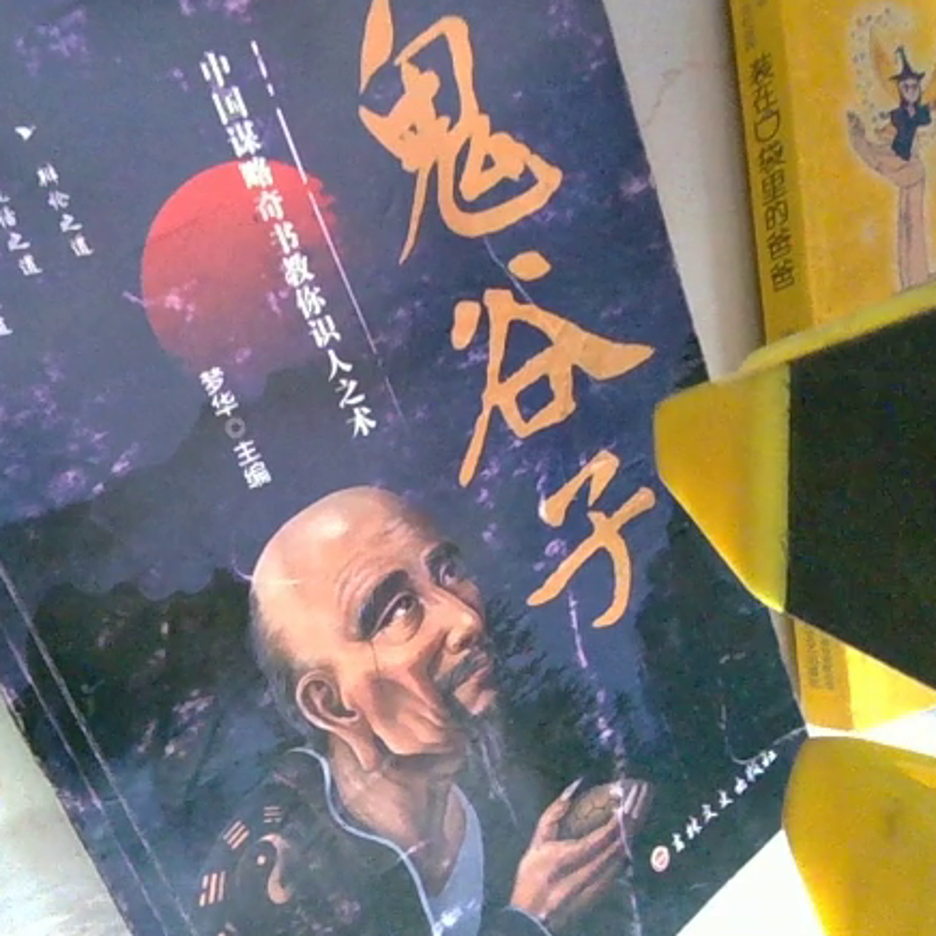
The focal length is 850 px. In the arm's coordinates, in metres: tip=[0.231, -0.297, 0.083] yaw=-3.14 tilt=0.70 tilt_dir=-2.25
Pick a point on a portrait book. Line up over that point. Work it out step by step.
Portrait book: at (310, 514)
Going straight down, the gripper lands at: (215, 702)
Offset right in the image ≈ 0.016 m
Offset up in the image ≈ 0.032 m
Image right, in the arm's axes = (cos(yaw), sin(yaw)) = (cos(-3.14), sin(-3.14)) = (-1.000, -0.002)
Image up, in the arm's axes = (-sin(yaw), cos(yaw)) = (0.002, -1.000)
Move = offset right × image right + offset up × image up = 0.016 × (-1.000, -0.002) + 0.032 × (0.002, -1.000) = (-0.016, -0.032) m
Target = tip + move = (0.231, -0.297) + (-0.016, -0.032) = (0.215, -0.329) m
Distance to move = √((-0.016)² + (-0.032)²) = 0.036 m
Already lined up (within 0.02 m)? 0.036 ≥ 0.02, so no
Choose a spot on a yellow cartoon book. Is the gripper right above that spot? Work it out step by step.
Yellow cartoon book: at (887, 129)
Going straight down, the gripper lands at: (215, 702)
Offset right in the image ≈ 0.183 m
Offset up in the image ≈ 0.135 m
Image right, in the arm's axes = (cos(yaw), sin(yaw)) = (cos(-3.14), sin(-3.14)) = (-1.000, -0.002)
Image up, in the arm's axes = (-sin(yaw), cos(yaw)) = (0.002, -1.000)
Move = offset right × image right + offset up × image up = 0.183 × (-1.000, -0.002) + 0.135 × (0.002, -1.000) = (-0.183, -0.135) m
Target = tip + move = (0.231, -0.297) + (-0.183, -0.135) = (0.048, -0.432) m
Distance to move = √((-0.183)² + (-0.135)²) = 0.227 m
Lined up (within 0.02 m)? 0.227 ≥ 0.02, so no
